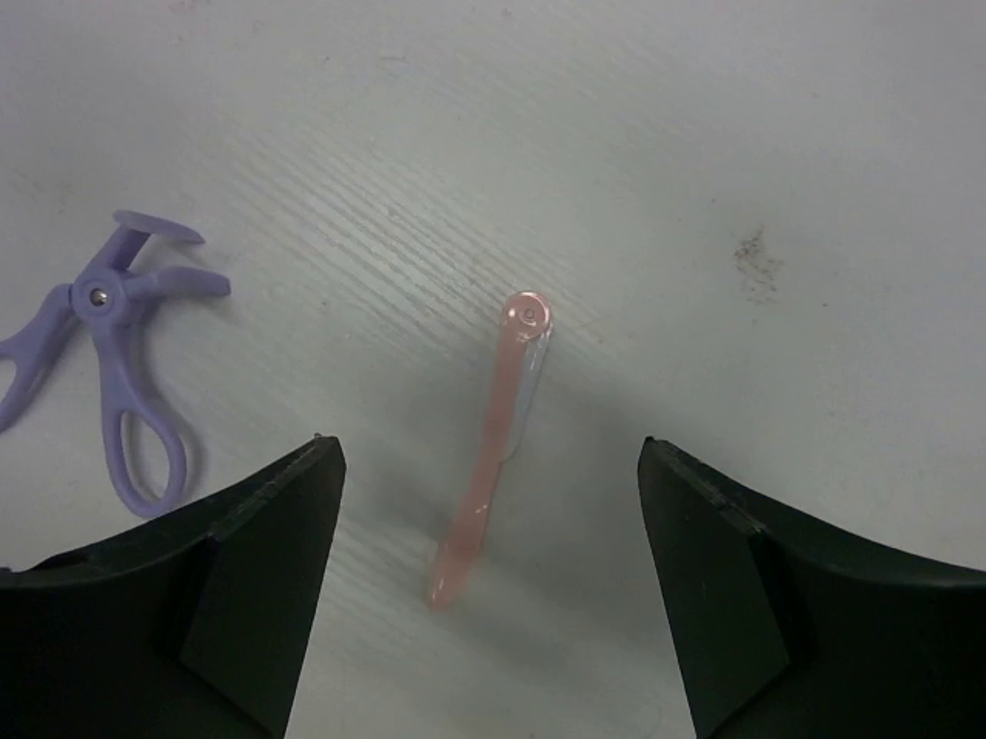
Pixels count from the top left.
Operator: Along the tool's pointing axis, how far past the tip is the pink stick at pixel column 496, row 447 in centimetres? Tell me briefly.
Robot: About 2.5 centimeters.
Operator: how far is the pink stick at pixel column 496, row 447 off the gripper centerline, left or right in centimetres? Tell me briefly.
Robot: Should be 0.3 centimeters right.
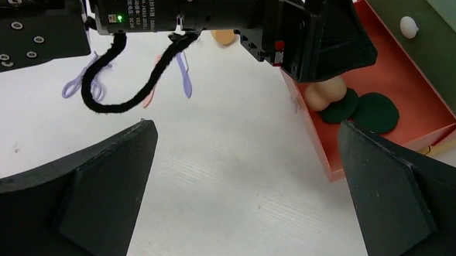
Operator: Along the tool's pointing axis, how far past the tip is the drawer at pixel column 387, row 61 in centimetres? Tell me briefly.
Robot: About 19.8 centimeters.
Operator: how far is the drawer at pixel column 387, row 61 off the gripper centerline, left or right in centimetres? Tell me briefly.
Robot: Should be 18.2 centimeters right.
